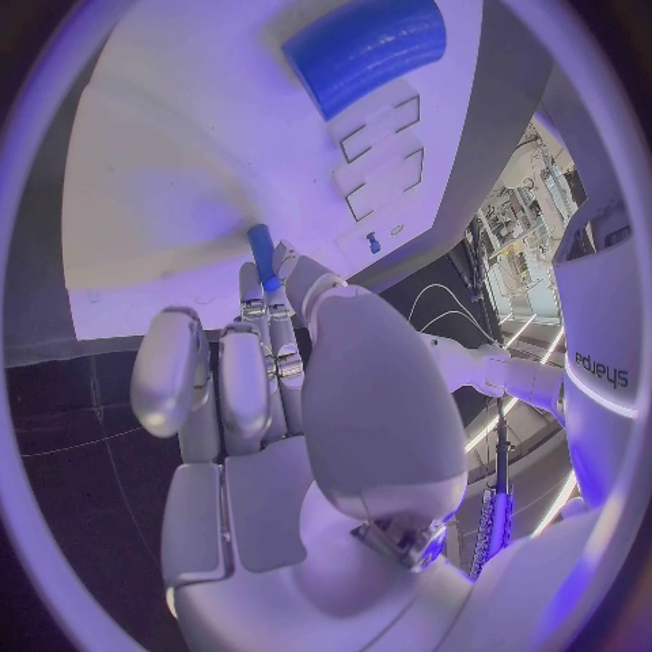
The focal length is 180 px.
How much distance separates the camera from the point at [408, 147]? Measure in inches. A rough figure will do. 4
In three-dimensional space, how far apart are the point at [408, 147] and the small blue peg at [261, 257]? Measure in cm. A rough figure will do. 13
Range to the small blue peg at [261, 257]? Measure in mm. 126
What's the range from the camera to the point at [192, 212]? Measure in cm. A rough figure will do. 10
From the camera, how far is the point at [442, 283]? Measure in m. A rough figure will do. 0.66
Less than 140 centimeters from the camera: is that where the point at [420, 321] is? Yes.
